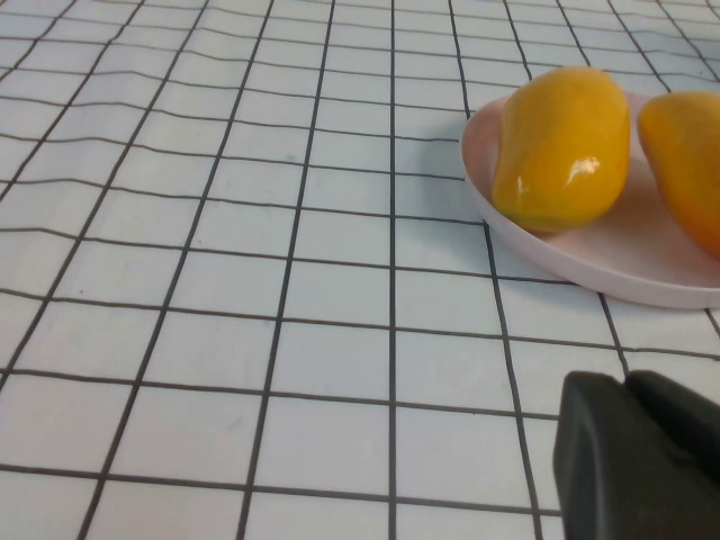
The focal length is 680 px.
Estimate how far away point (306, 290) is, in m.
0.309
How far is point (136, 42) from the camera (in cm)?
47.9
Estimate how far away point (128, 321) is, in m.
0.288
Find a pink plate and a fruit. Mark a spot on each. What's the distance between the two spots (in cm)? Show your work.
Pink plate: at (633, 255), depth ≈ 33.7 cm
Fruit: at (564, 154), depth ≈ 30.5 cm
Offset across the image ≈ 6.2 cm
Depth offset = 33.7 - 30.5 = 3.2 cm
Straight-line distance = √(offset across the image² + depth offset²) = √(6.2² + 3.2²) = 7.0 cm
